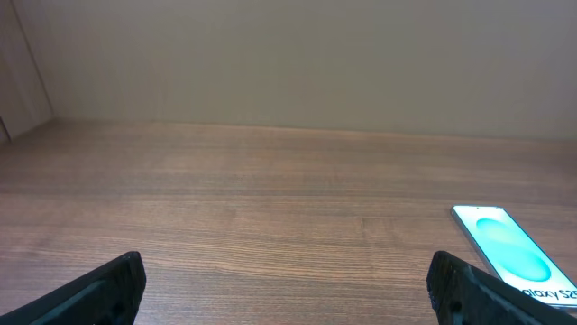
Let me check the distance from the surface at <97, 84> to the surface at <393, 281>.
67.0 cm

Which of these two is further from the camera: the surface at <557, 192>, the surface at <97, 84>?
the surface at <97, 84>

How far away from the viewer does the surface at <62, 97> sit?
63.4 cm

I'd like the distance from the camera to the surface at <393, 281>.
29.9 cm

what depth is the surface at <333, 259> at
32.2 cm

